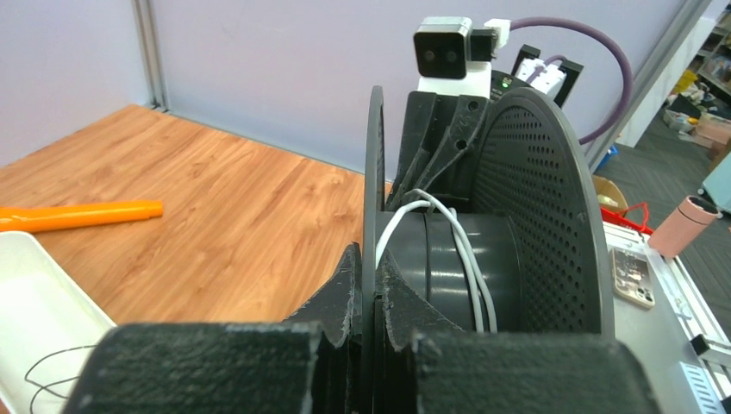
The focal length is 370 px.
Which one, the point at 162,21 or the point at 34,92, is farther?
the point at 162,21

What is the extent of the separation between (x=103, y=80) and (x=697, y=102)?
20.500 ft

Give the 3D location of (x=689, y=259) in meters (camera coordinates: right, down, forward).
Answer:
(2.052, 0.314, 2.384)

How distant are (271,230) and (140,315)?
0.238 metres

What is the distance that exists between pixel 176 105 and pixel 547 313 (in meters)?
1.063

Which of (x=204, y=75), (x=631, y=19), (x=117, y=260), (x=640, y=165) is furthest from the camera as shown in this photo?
(x=640, y=165)

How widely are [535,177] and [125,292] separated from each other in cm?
57.1

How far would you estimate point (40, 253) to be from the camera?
45.8 centimetres

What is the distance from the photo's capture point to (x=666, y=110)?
176.98 inches

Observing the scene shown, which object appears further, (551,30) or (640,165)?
(640,165)

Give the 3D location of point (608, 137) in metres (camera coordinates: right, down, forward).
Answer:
(0.474, -0.147, 0.743)

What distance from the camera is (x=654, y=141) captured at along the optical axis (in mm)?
3853

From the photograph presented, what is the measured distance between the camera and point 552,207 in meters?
0.124

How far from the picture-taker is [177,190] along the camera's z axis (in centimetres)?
69.5

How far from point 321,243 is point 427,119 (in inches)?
16.79

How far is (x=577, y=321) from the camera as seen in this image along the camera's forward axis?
105 millimetres

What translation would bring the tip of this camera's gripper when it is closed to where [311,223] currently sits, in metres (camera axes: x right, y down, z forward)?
(-0.112, 0.007, 0.550)

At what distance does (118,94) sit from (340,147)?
1.706ft

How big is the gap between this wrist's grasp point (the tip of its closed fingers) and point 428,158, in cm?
14.4

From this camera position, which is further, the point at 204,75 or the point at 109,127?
the point at 204,75

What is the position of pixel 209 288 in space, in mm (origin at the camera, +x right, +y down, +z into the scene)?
(-240, 115, 549)

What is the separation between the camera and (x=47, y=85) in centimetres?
68.3

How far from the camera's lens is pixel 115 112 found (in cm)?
84.5

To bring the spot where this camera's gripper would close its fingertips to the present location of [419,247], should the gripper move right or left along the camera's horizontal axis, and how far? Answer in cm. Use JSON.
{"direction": "right", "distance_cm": 2.1}

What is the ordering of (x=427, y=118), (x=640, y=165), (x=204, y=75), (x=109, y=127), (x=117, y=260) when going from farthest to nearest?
(x=640, y=165) > (x=204, y=75) > (x=109, y=127) > (x=117, y=260) > (x=427, y=118)

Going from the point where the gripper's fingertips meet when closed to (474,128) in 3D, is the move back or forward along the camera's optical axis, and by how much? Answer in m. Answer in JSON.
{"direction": "forward", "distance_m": 0.113}

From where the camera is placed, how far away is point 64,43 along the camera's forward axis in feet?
2.262
